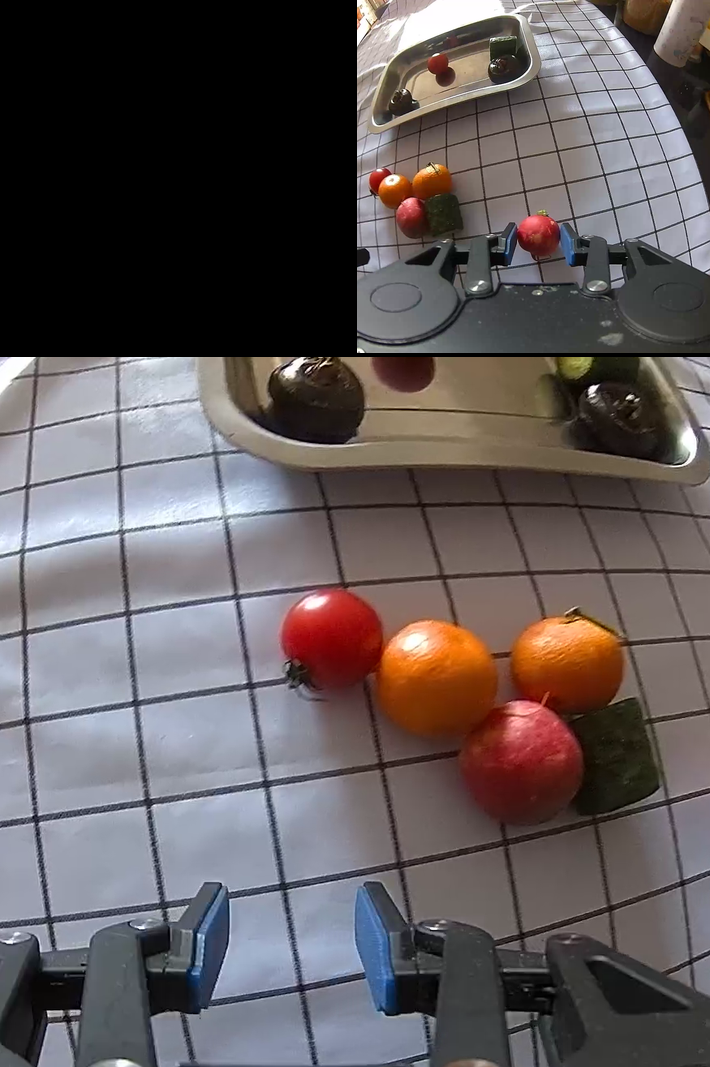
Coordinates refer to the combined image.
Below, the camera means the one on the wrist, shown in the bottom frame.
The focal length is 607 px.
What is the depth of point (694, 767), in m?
0.23
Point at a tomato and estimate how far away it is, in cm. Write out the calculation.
Position in the image: (332, 637)
Edges: (280, 643), (383, 635)
Size in the image = √((383 - 280)² + (643 - 635)²) = 103 px
Physical size ≈ 3.4 cm
Depth = focal length × physical size / size in the image = 607 × 3.4 / 103 = 20.0 cm
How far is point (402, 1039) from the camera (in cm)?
19.5
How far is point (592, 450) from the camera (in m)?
0.26
